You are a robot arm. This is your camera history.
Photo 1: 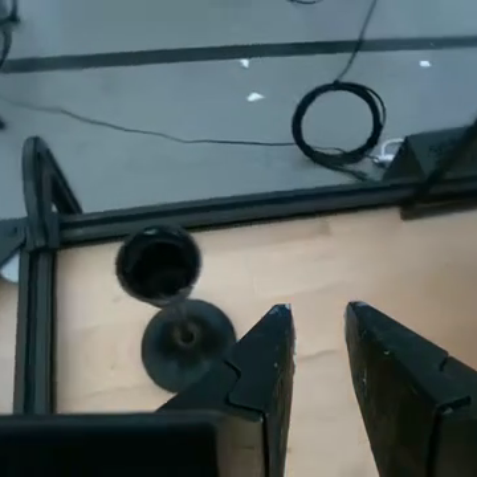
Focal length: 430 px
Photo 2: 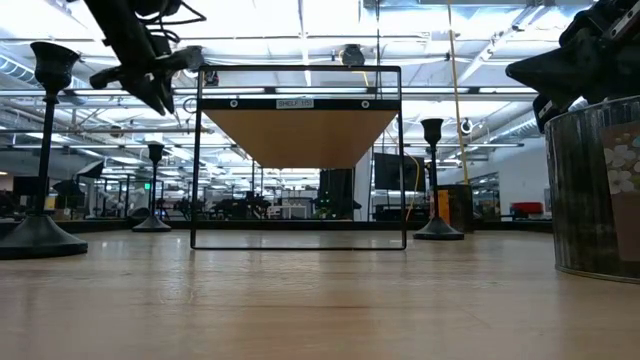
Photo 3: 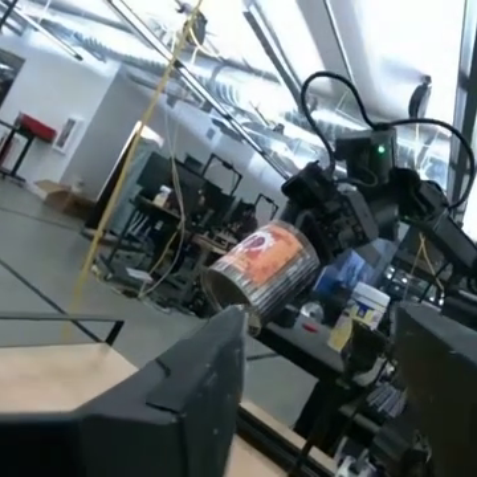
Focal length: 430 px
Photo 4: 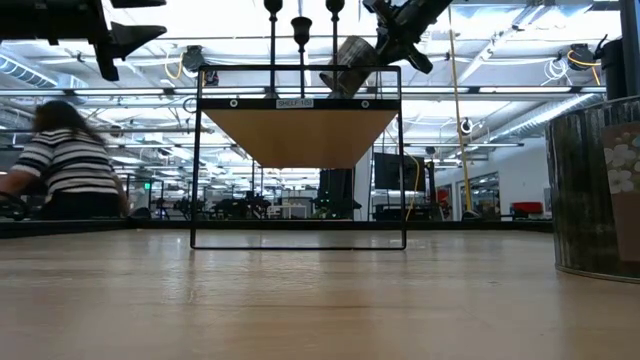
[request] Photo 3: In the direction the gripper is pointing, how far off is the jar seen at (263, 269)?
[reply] 25.4 cm
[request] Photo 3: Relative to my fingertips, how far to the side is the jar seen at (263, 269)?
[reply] left 2.3 cm
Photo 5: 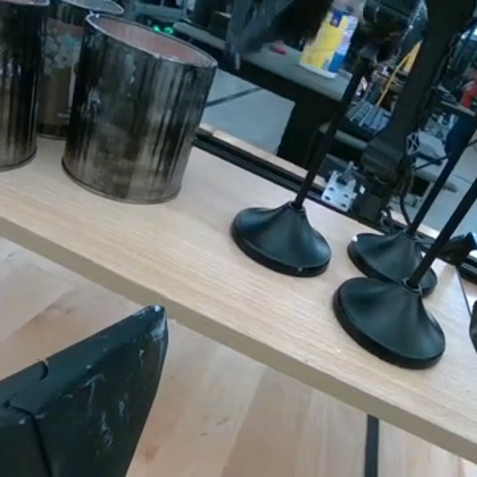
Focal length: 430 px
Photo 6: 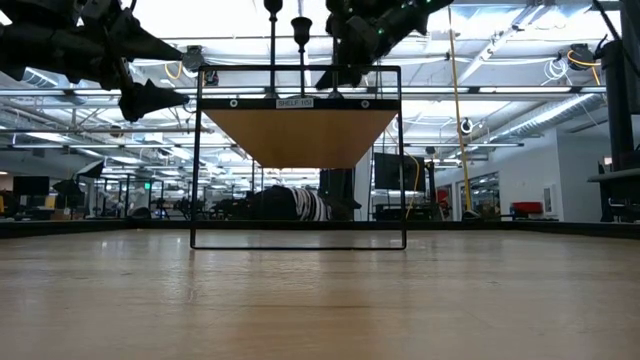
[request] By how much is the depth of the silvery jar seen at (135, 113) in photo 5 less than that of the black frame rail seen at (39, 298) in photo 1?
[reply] 7.0 cm
